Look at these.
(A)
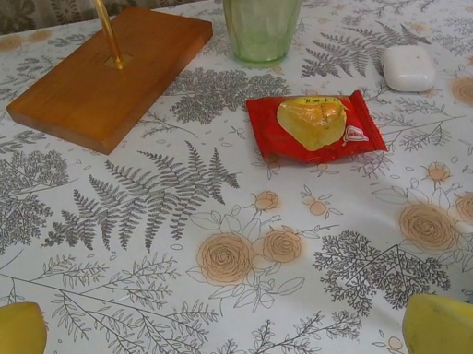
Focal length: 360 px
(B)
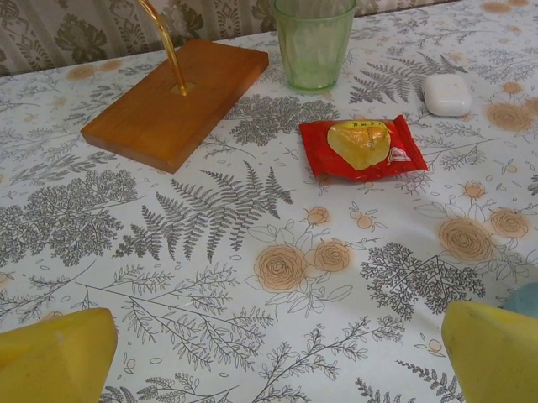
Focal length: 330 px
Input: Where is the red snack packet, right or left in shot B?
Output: right
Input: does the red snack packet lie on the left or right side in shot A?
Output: right
